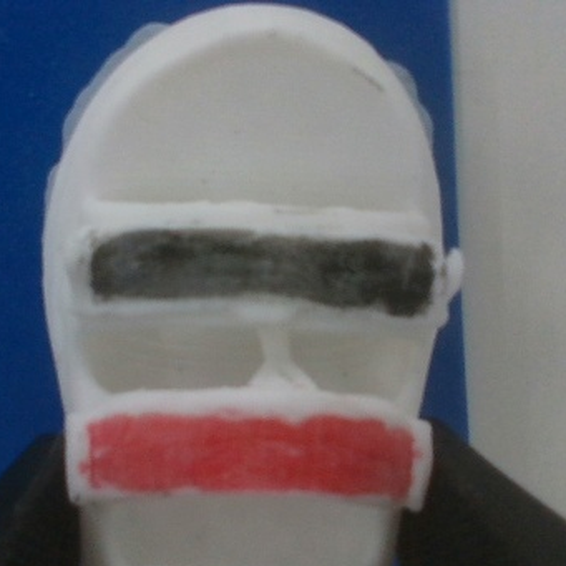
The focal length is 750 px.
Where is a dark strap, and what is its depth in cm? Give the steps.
Pixel: (259, 271)
Endpoints: (90, 261), (435, 279)
Apparent size = sqrt((435 - 90)^2 + (279 - 261)^2) = 345 px
Actual size ≈ 4.3 cm
Depth = focal length * actual size / apparent size = 750 * 4.3 / 345 = 9.3 cm
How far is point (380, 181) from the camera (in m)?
0.09
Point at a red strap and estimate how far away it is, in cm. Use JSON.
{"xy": [248, 455], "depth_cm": 8.7}
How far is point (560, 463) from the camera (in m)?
0.15
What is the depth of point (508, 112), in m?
0.13
